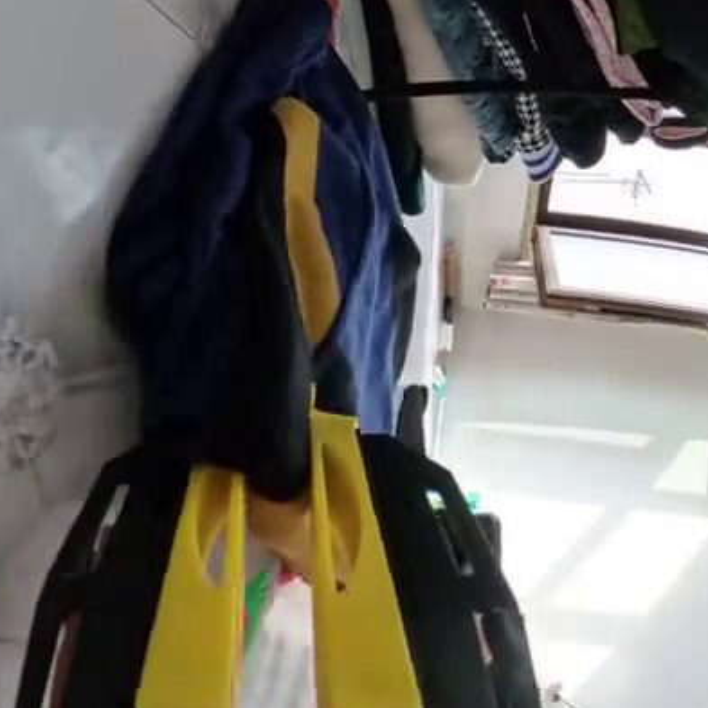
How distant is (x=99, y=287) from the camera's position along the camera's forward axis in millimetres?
160

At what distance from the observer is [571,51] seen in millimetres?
471

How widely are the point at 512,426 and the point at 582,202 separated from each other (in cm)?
152.5

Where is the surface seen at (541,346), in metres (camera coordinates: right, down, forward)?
(1.189, -0.064, 3.129)

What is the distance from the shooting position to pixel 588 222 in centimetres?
307.7

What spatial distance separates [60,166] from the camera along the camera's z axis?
13.6 centimetres

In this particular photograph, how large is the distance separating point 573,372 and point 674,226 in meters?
1.19

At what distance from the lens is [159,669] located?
0.06 metres

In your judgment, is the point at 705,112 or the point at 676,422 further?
the point at 676,422

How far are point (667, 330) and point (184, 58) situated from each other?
3328 millimetres

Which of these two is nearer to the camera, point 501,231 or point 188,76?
point 188,76

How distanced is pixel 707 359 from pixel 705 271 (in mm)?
537

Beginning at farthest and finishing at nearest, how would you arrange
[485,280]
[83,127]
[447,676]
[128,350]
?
[485,280] > [128,350] > [83,127] > [447,676]

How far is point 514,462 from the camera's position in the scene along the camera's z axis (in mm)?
2834

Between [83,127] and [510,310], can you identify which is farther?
[510,310]

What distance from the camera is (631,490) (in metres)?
2.53

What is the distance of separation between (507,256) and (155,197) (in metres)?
3.08

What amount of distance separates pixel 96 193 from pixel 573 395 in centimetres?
310.7

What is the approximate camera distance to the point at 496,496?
2.76m

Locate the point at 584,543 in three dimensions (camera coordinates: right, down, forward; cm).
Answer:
(126.4, 97.4, 246.3)

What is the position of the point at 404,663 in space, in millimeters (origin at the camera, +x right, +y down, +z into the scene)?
(8, 44, 64)

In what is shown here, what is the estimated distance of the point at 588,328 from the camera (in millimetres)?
3075

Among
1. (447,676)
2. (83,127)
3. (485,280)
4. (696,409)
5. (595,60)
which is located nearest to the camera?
(447,676)
